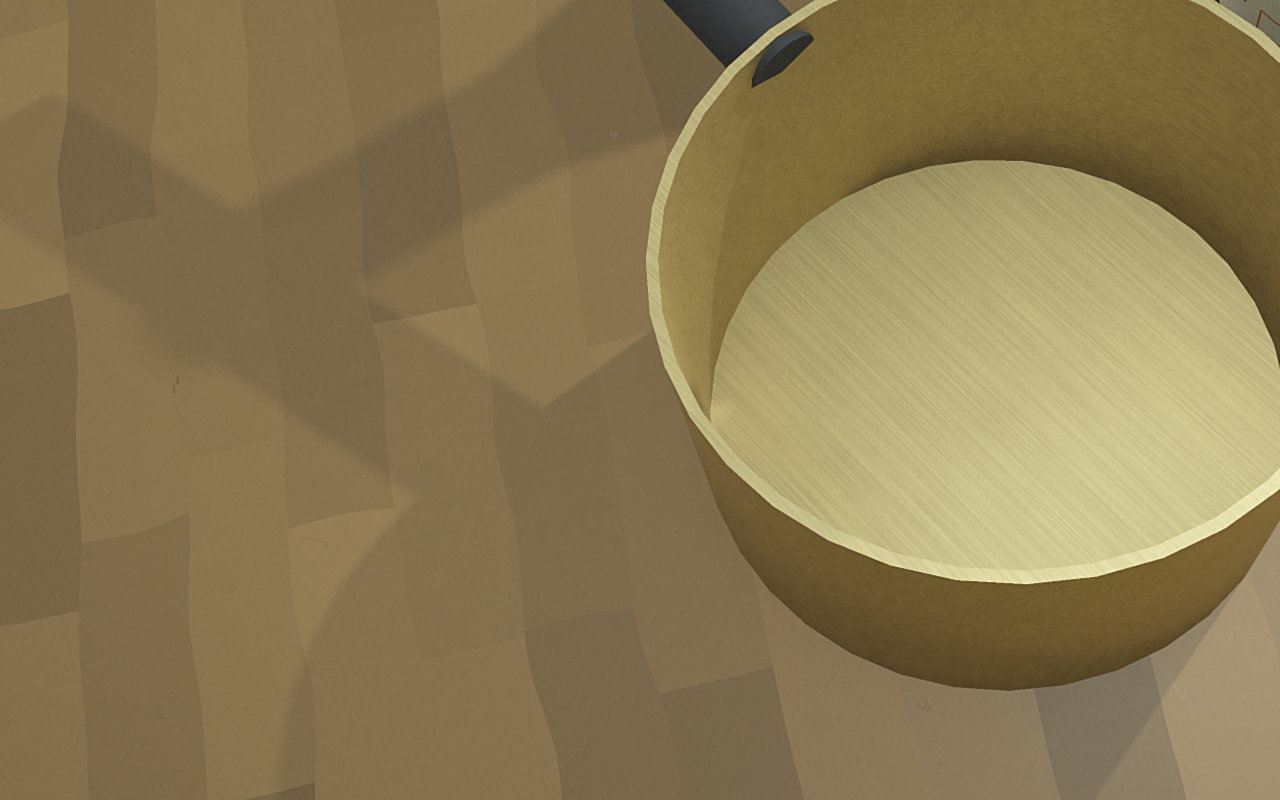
3D distance between the pot @ <981, 320> and the spot at pixel <848, 670>	11 centimetres.
depth at the spot at pixel <746, 11>	46 centimetres.
the spot at pixel <889, 535> distance to camera	49 centimetres.
dist the spot at pixel <1057, 263> to the spot at pixel <889, 535>	10 centimetres.
depth reading for the spot at pixel <567, 284>	54 centimetres.
the pot @ <981, 320> camera depth	51 centimetres.
the spot at pixel <578, 642> camera distance	49 centimetres.
distance from camera to the spot at pixel <848, 670>	48 centimetres.
